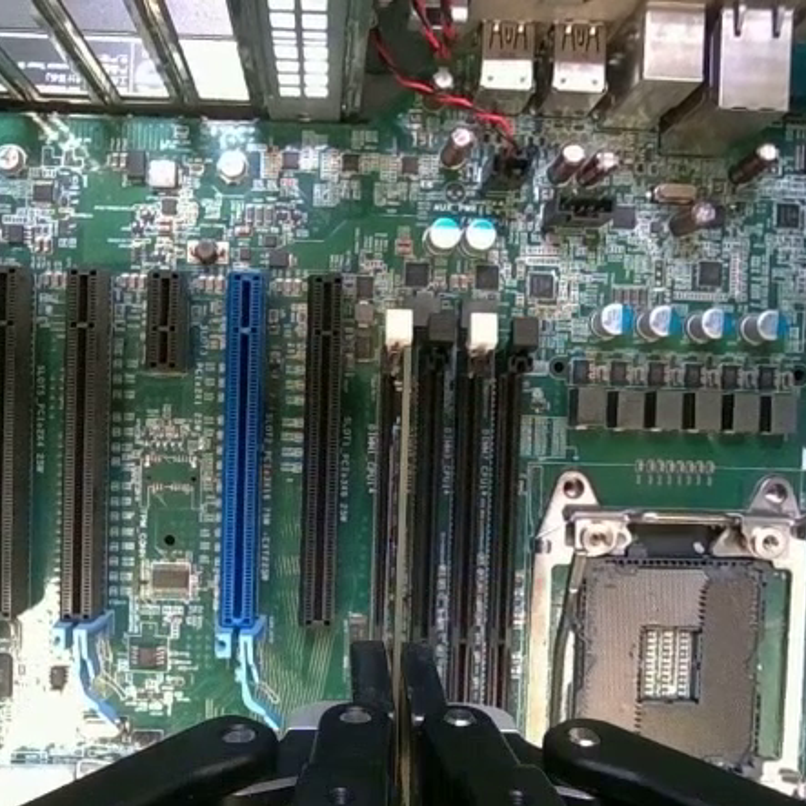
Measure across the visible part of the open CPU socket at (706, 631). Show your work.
Real size ≈ 7.6 cm
Endpoints: (531, 625), (804, 635)
Apparent size = √((804 - 531)² + (635 - 625)²) = 273 px
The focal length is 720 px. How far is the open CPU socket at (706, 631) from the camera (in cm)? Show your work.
Depth = focal length · real size / apparent size = 720 · 7.6 / 273 = 20.0 cm
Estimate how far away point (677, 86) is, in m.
0.165
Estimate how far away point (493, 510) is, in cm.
18.9
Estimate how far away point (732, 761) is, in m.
0.192
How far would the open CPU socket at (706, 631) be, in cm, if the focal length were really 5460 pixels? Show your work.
Depth = focal length · real size / apparent size = 5460 · 7.6 / 273 = 152.0 cm
